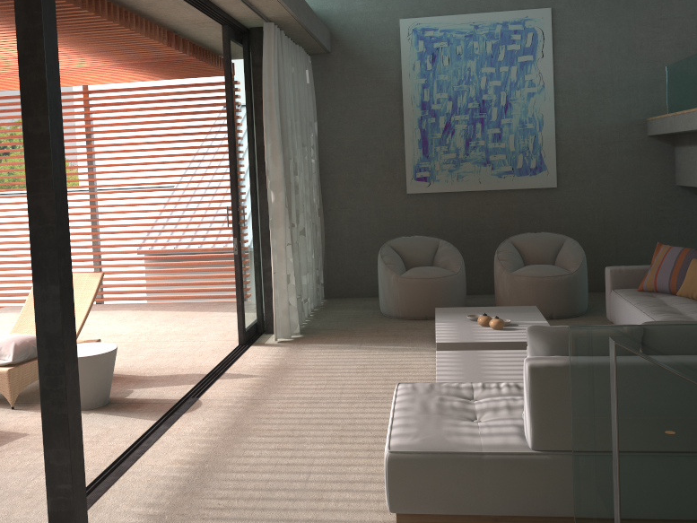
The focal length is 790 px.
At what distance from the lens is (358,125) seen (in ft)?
30.8

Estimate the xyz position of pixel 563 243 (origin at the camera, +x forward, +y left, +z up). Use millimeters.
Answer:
(8421, -2252, 194)

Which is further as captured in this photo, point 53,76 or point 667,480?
point 53,76

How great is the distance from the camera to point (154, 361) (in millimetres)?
6854

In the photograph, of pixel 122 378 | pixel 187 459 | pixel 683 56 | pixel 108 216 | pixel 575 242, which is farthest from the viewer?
pixel 108 216

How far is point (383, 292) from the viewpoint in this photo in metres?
8.32

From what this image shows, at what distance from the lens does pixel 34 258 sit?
3.26m

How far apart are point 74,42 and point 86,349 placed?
2.75m

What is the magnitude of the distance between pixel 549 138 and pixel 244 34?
3810mm

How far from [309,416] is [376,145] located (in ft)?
16.1

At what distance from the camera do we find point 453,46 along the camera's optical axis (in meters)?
9.14

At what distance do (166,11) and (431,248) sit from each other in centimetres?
382

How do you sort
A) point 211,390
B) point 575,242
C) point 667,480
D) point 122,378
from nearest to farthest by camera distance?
point 667,480, point 211,390, point 122,378, point 575,242

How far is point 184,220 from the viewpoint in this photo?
13.6m

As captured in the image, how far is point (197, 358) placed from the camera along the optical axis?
6928 mm

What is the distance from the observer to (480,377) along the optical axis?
16.4 ft

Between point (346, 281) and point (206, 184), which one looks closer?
point (346, 281)

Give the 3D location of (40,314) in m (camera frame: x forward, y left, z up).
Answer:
(3.28, 1.29, -0.22)

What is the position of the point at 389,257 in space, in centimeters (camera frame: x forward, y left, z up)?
(839, -43, 4)

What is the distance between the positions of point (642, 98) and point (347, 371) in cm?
513

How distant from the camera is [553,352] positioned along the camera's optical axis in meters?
3.43

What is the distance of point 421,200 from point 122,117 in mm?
3867

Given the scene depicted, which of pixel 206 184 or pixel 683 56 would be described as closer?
pixel 683 56
